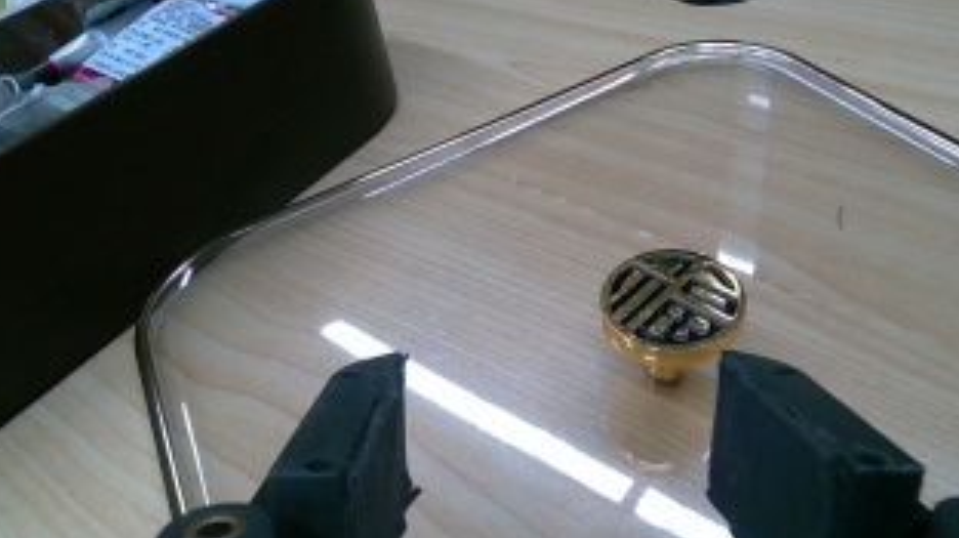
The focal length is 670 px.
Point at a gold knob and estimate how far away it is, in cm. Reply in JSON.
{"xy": [674, 296], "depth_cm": 15.3}
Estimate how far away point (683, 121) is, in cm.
24.4
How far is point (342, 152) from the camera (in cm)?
25.5
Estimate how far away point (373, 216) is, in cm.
23.3
